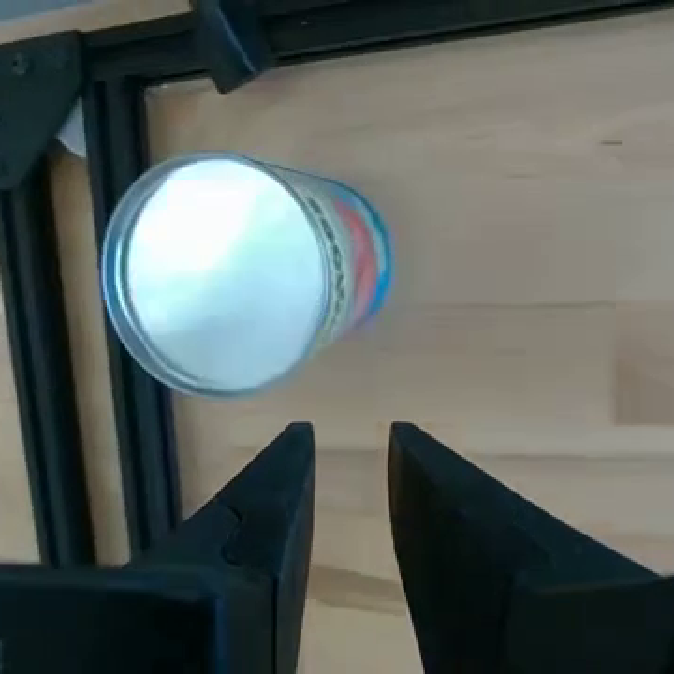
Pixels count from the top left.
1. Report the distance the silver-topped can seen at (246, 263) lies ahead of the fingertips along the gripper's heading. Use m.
0.066 meters or so.
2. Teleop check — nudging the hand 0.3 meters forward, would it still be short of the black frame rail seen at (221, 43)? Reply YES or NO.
NO
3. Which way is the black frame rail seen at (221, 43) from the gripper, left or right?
From what I can see, left.
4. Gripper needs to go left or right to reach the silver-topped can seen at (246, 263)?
Confirmed: left.
